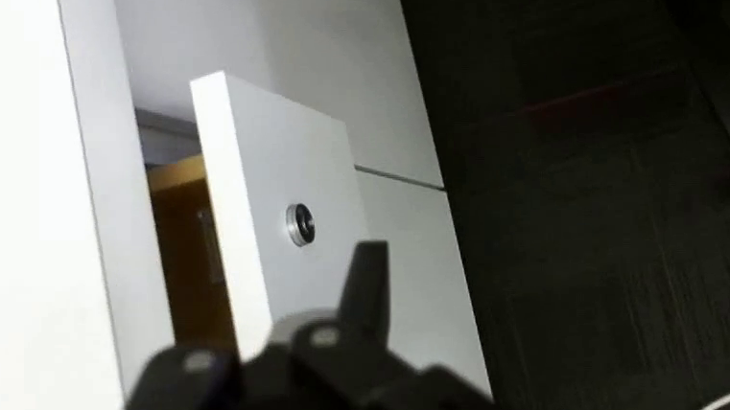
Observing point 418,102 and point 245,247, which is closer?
point 245,247

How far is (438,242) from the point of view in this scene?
88.6 centimetres

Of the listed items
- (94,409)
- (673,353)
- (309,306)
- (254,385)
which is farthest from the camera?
(673,353)

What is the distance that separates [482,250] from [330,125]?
0.64 metres

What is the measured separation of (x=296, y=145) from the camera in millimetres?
397

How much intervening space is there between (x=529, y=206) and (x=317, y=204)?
67.8 centimetres

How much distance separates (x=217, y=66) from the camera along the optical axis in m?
0.47

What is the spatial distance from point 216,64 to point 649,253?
0.72 meters

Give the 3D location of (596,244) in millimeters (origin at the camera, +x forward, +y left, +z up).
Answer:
(993, -335, -58)

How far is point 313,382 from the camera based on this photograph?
0.358 feet

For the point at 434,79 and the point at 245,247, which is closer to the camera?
the point at 245,247

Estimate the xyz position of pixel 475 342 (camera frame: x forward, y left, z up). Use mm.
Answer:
(919, -146, -181)

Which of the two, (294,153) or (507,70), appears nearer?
(294,153)

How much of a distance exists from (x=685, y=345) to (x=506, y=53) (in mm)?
499

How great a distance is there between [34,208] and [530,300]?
31.99 inches

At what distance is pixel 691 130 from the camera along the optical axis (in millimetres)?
958

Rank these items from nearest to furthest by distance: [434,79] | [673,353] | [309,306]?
[309,306] → [673,353] → [434,79]

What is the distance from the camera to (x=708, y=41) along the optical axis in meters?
0.86

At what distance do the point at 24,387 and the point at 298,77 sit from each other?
0.35 metres

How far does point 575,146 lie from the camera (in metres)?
1.01

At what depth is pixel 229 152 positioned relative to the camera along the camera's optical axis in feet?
1.11

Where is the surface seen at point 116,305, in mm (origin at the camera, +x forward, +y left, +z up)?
(305, 101, -41)

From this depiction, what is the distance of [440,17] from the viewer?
1.09 metres
